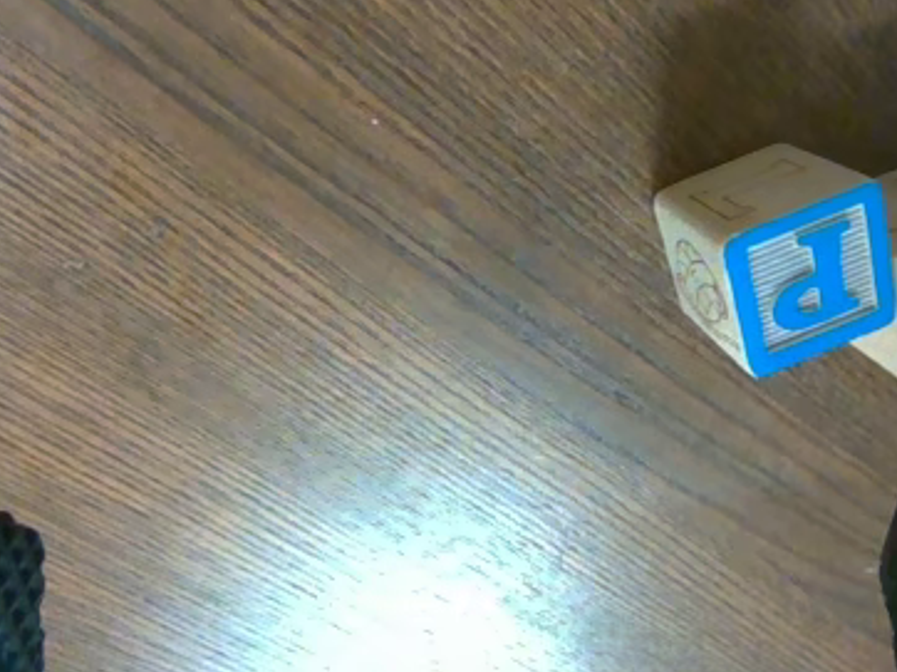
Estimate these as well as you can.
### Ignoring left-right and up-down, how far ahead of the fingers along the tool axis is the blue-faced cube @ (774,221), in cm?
5.6 cm more.

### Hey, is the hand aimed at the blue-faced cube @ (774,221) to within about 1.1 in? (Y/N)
N

